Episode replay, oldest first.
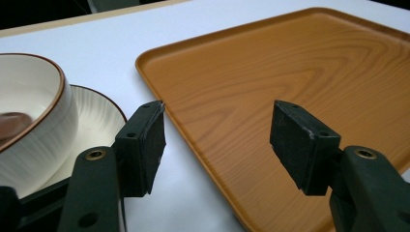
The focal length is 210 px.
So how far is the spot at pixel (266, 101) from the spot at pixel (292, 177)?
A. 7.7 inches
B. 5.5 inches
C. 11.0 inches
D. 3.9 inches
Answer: B
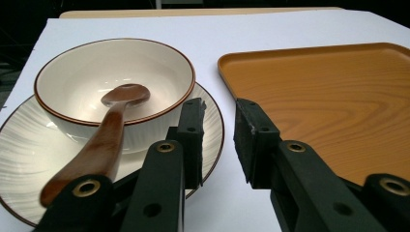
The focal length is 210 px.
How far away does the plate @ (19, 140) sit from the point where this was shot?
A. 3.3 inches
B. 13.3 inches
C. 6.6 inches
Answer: C
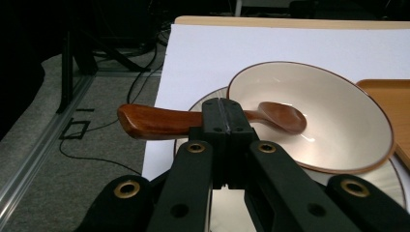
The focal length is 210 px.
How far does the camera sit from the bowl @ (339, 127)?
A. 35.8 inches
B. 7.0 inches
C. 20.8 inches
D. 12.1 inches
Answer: B
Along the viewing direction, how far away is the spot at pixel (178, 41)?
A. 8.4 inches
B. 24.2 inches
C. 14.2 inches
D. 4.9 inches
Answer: C
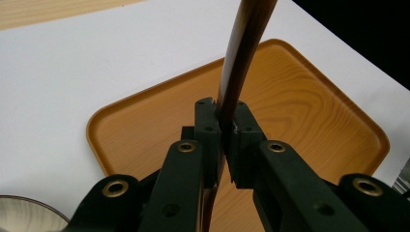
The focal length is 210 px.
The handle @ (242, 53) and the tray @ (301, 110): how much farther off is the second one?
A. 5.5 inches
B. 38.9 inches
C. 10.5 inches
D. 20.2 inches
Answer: C
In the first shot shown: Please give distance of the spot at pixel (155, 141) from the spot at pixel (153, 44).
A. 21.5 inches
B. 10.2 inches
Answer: B
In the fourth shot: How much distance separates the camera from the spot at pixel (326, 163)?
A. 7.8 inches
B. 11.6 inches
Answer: B
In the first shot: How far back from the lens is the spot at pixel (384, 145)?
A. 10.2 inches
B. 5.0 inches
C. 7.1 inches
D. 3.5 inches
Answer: C
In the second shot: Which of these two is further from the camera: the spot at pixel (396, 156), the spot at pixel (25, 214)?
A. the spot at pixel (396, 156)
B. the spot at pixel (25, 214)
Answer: A
